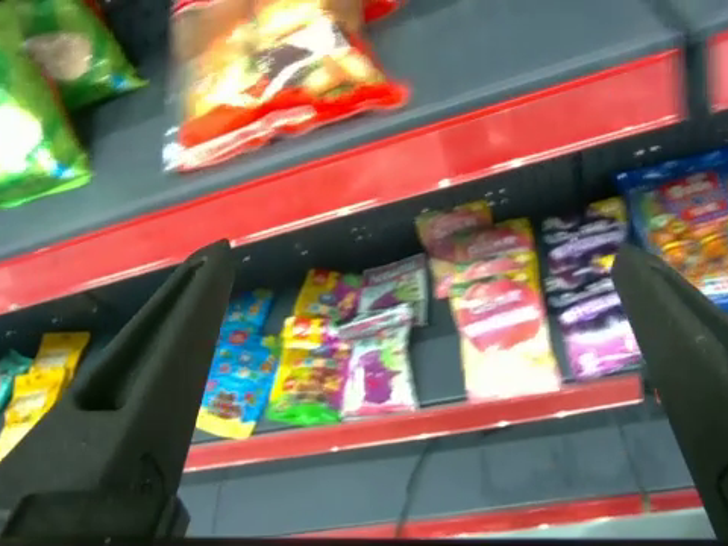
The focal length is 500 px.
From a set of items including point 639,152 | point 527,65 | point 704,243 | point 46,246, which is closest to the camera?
point 527,65

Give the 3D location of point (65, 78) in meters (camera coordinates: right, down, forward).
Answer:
(-0.282, -0.184, 0.491)

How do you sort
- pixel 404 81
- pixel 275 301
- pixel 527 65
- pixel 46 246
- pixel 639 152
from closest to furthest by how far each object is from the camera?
pixel 527 65 < pixel 404 81 < pixel 46 246 < pixel 639 152 < pixel 275 301

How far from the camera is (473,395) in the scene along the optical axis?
0.607 m

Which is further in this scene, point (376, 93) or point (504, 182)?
point (504, 182)

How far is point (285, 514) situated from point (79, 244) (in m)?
0.784

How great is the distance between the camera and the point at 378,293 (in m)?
0.742

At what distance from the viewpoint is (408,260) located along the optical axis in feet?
2.478

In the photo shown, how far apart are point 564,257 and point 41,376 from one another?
2.818 feet

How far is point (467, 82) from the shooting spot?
30.8 cm

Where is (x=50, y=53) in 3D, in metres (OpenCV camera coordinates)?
(-0.290, -0.204, 0.483)

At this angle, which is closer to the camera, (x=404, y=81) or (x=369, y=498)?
(x=404, y=81)

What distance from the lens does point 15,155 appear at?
0.419 m

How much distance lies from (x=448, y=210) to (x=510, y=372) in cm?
26.4

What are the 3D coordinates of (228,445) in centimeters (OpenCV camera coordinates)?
(-19.3, 24.8, 72.0)

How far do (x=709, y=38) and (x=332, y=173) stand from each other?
221 millimetres

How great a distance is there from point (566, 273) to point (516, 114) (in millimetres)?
409

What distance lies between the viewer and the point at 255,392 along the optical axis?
0.716 m

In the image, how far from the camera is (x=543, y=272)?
2.167 feet

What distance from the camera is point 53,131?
0.426 meters

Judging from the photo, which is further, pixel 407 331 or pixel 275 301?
pixel 275 301

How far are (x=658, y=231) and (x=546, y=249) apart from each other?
138mm

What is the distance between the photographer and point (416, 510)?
0.904 m
